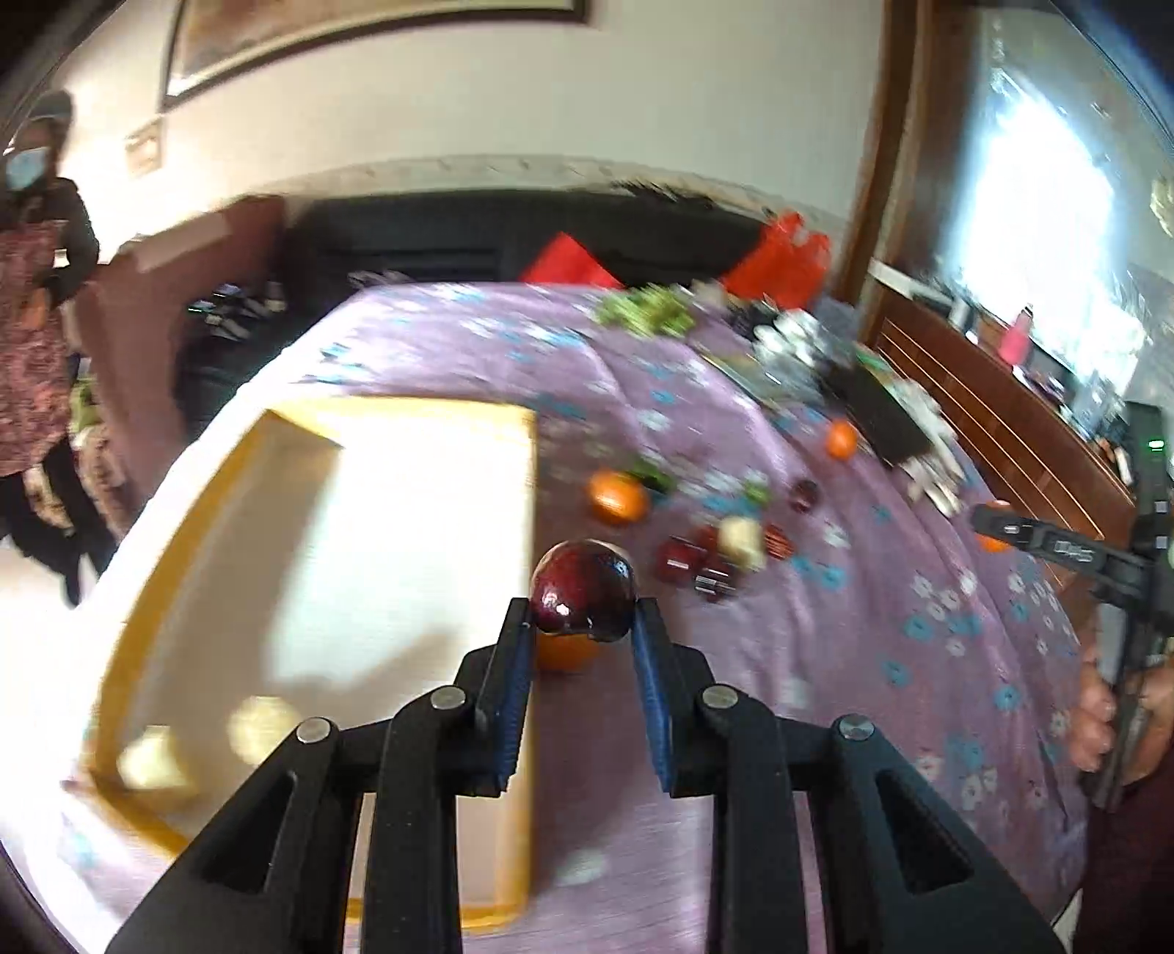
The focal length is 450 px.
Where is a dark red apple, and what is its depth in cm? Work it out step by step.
Position in the image: (585, 584)
Edges: (531, 580), (635, 597)
Span in the image = sqrt((635 - 531)^2 + (597 - 580)^2) = 105 px
True span ≈ 2.7 cm
Depth = focal length * true span / span in the image = 450 * 2.7 / 105 = 11.6 cm
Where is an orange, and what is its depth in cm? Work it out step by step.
Position in the image: (617, 494)
Edges: (589, 497), (649, 497)
Span in the image = 649 - 589 = 60 px
True span ≈ 3.9 cm
Depth = focal length * true span / span in the image = 450 * 3.9 / 60 = 29.2 cm
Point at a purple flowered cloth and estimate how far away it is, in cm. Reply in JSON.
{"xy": [890, 617], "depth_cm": 26.0}
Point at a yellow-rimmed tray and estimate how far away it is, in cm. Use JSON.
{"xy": [356, 544], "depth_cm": 25.9}
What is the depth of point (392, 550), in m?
0.261
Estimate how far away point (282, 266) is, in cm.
119.9
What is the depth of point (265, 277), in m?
1.186
